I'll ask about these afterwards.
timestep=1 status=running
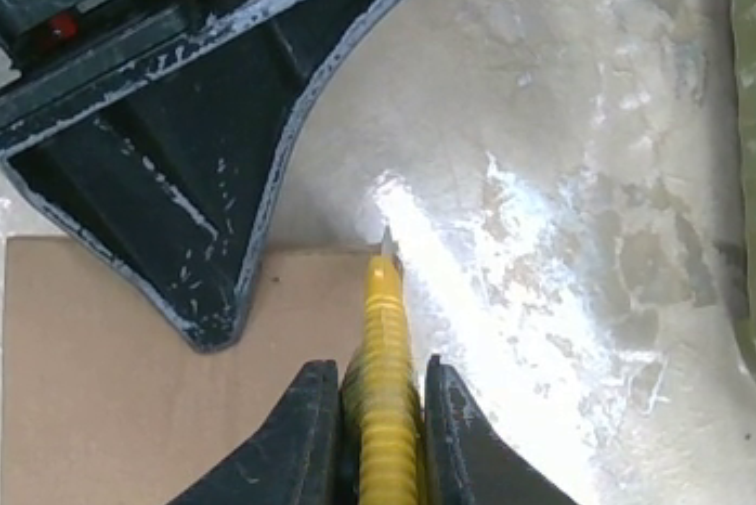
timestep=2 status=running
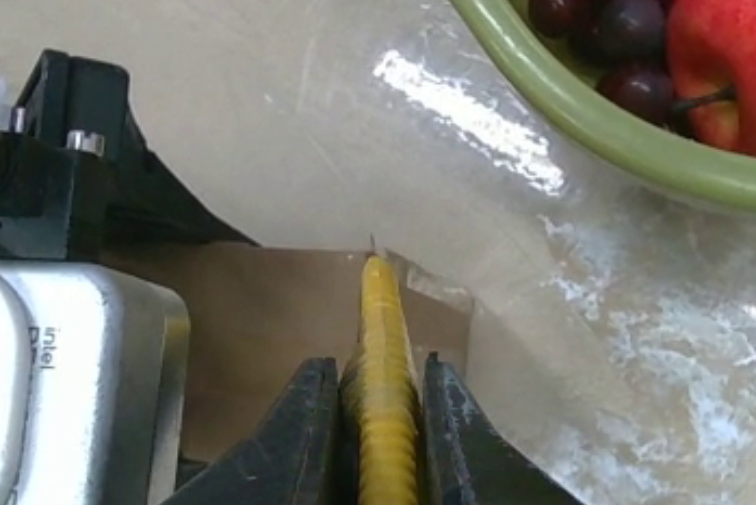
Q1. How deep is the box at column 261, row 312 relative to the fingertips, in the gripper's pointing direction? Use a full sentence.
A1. Counting only the direction the gripper points, the box at column 261, row 312 is ahead of the jaw tips by 6.0 cm.

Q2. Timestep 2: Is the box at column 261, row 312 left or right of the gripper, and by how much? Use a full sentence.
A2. The horizontal offset in the image from the tool tip to the box at column 261, row 312 is 3.4 cm left.

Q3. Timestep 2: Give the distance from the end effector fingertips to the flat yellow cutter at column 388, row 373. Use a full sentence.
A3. Distance from the claw tips to the flat yellow cutter at column 388, row 373 is estimated at 1.3 cm.

